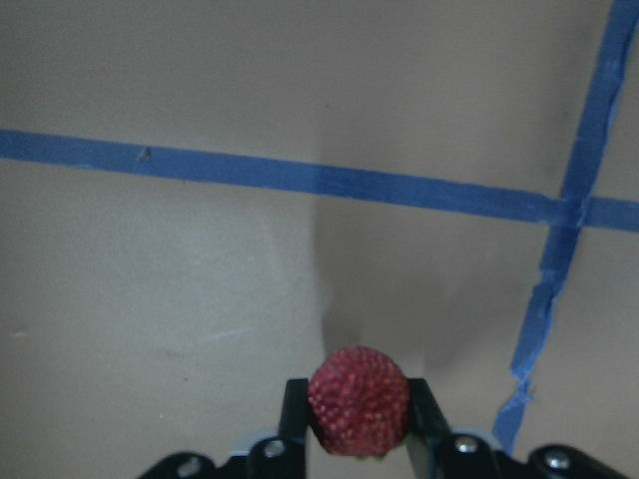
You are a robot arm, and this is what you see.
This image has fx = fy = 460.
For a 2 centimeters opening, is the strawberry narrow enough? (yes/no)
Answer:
No.
